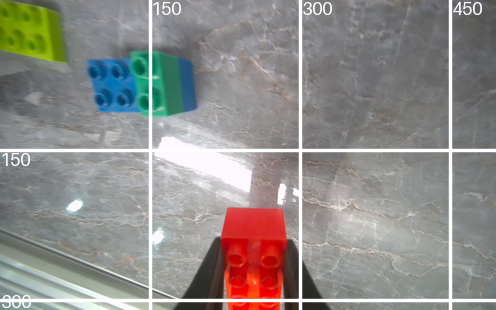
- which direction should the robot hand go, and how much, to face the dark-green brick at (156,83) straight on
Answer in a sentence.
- The horizontal and vertical correction to target the dark-green brick at (156,83) is 0.052m left and 0.076m up.
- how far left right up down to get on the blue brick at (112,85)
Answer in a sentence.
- In the wrist camera view, aligning the jaws with the blue brick at (112,85) takes a move of 0.095m left and 0.072m up.
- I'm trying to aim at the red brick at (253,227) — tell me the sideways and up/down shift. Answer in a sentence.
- The lateral and vertical move bringing the gripper in line with the red brick at (253,227) is 0.000m left and 0.016m up.
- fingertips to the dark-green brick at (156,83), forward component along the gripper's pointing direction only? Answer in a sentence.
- In the gripper's forward direction, the gap from the tips to the dark-green brick at (156,83) measures 0.034m.
